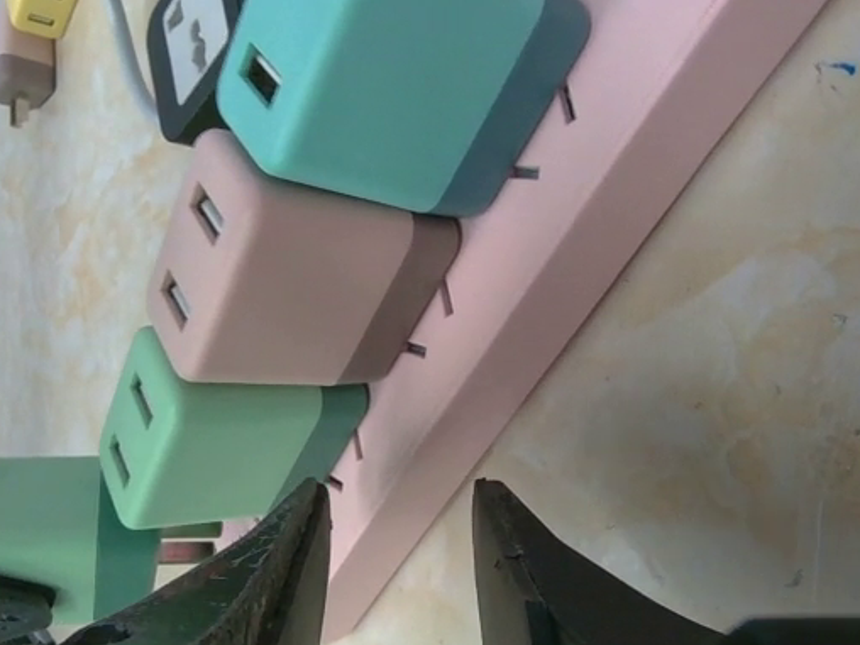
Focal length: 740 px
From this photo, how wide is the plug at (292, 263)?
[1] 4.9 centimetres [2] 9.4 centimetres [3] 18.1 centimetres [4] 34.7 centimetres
[1] 4.9 centimetres
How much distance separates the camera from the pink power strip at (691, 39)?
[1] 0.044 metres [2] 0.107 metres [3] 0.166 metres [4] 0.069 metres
[2] 0.107 metres
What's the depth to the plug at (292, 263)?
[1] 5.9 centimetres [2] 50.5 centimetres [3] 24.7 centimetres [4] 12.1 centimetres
[4] 12.1 centimetres
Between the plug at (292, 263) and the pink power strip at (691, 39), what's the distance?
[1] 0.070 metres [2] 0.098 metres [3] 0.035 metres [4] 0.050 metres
[1] 0.070 metres
